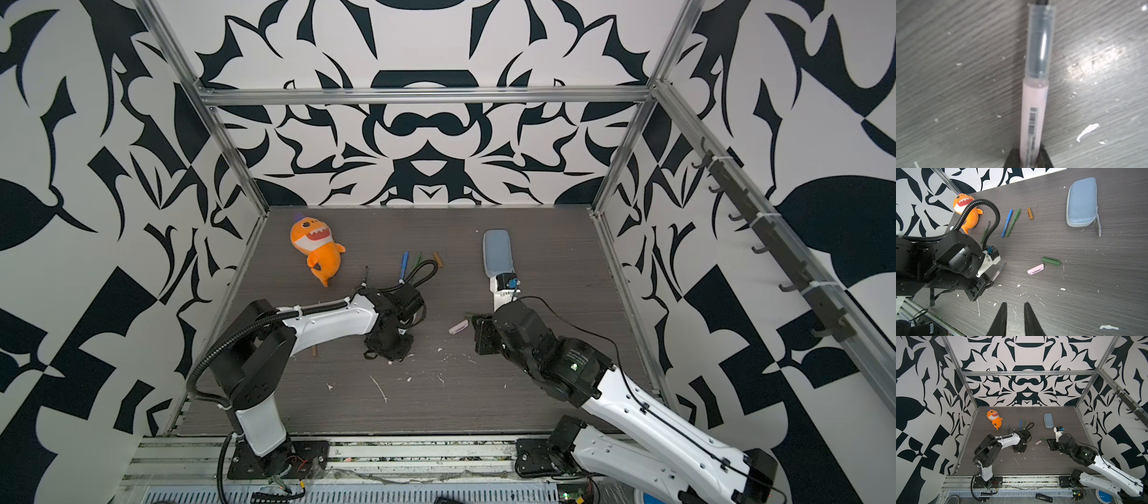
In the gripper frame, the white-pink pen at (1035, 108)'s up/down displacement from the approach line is 4.3cm up.
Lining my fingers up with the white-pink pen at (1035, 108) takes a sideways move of 0.5cm to the right.
